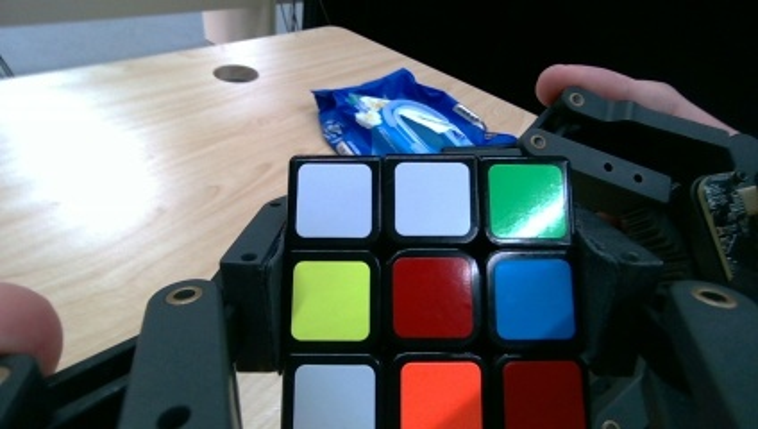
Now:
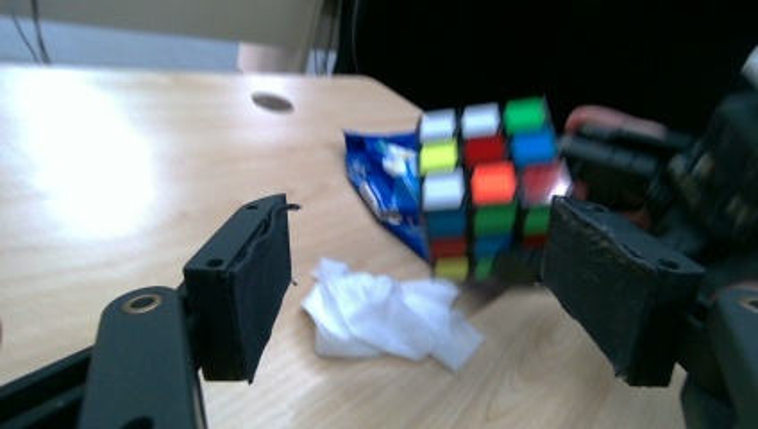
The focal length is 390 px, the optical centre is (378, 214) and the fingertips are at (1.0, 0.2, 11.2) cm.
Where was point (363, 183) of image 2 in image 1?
[339, 140]
